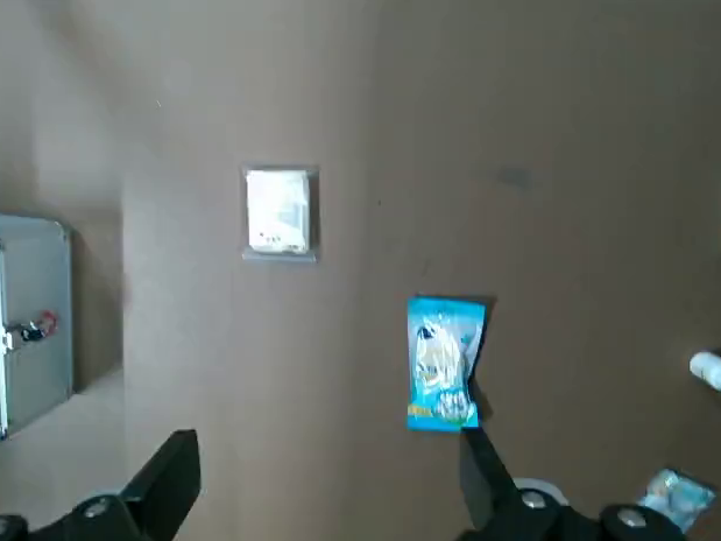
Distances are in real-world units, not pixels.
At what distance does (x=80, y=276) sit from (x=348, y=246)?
0.366 m

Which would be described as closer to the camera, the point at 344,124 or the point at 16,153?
the point at 344,124

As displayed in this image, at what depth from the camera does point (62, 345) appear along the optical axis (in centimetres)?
59.0

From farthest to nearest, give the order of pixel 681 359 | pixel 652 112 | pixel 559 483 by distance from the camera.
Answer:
1. pixel 559 483
2. pixel 681 359
3. pixel 652 112

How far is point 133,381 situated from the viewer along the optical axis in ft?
2.039

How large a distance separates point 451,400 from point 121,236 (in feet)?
1.568

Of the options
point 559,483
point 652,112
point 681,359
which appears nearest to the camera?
point 652,112

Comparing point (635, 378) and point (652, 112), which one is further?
point (635, 378)

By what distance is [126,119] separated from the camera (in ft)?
1.846

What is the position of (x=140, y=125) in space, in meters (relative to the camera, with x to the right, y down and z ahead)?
(-0.276, -0.182, 0.562)

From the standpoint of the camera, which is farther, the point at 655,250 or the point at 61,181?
the point at 61,181

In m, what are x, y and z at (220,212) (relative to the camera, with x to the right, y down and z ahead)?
(-0.178, -0.073, 0.572)

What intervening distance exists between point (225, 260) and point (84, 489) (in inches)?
16.40

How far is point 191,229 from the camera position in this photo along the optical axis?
0.579 meters

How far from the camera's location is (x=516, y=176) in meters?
0.537

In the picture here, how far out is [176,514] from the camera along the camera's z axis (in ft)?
0.396

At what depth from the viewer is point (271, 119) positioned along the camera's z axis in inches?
21.59

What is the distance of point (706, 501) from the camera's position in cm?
58.1

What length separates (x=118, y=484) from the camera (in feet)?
2.134

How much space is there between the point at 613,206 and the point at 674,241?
8.5cm

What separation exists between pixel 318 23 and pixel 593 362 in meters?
0.531

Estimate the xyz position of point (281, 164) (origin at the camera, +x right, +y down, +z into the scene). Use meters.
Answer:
(-0.098, -0.130, 0.557)

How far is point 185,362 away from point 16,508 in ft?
1.218
